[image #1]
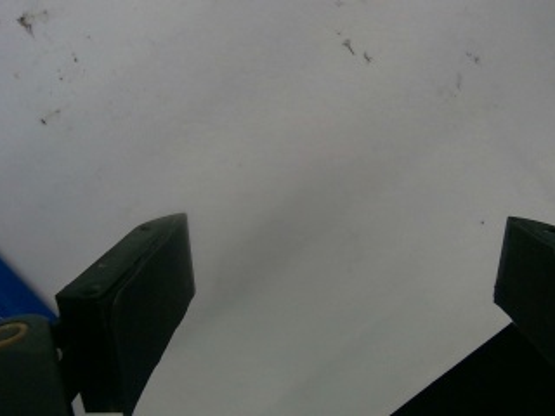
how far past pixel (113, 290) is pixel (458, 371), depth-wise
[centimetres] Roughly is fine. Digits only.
13
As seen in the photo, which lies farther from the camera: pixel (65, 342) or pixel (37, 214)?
pixel (37, 214)
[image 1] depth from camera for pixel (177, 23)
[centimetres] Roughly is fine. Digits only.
17
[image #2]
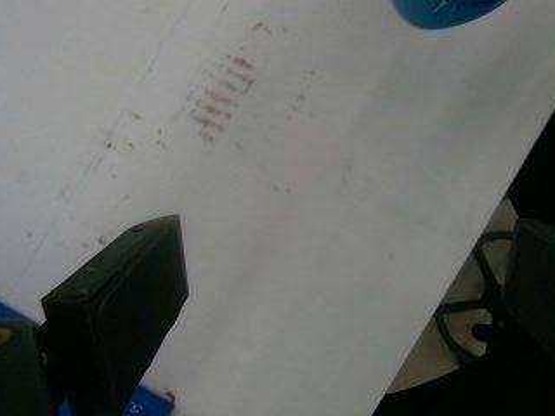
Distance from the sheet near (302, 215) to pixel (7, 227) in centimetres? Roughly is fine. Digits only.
23
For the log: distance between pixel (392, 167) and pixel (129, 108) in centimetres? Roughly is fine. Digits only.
22
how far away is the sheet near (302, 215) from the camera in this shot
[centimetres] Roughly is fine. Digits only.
30
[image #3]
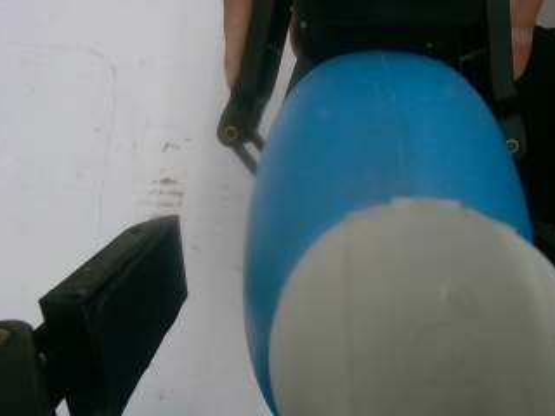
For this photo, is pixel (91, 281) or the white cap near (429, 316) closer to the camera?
white cap near (429, 316)
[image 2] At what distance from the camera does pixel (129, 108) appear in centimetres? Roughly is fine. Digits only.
31
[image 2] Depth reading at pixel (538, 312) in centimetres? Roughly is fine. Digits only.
8
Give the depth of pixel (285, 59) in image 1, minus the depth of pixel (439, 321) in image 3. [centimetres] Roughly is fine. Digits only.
13
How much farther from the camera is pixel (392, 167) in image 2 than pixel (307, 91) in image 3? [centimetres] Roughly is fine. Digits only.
23
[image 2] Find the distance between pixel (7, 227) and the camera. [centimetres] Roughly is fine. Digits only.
31
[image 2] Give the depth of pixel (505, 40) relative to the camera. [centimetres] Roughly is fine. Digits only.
30
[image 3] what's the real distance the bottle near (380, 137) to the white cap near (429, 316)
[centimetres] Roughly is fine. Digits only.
3
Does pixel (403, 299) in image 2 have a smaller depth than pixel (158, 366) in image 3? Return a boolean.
true
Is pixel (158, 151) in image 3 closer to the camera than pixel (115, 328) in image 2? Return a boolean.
false
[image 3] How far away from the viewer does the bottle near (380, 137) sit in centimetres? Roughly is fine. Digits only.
6
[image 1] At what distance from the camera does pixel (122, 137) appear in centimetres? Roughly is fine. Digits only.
18
